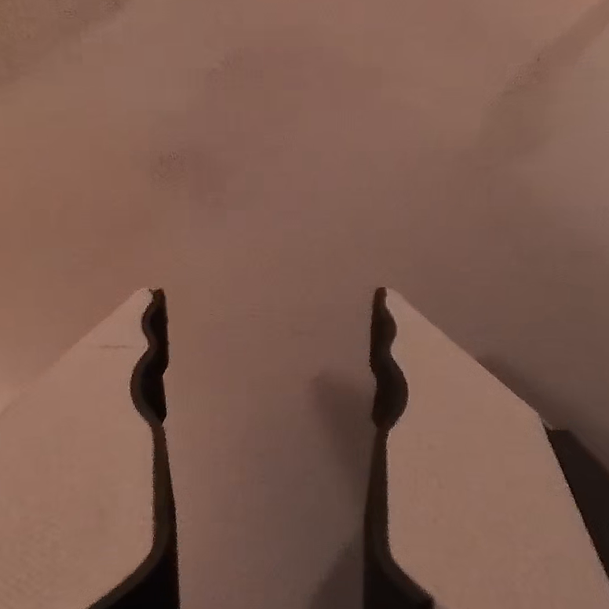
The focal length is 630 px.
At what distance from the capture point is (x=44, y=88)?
0.253m

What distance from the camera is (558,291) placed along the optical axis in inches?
7.49

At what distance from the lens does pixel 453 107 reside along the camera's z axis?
222 mm

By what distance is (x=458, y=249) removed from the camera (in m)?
0.200

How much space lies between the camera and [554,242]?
0.647 ft

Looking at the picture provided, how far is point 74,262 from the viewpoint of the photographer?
0.713 feet
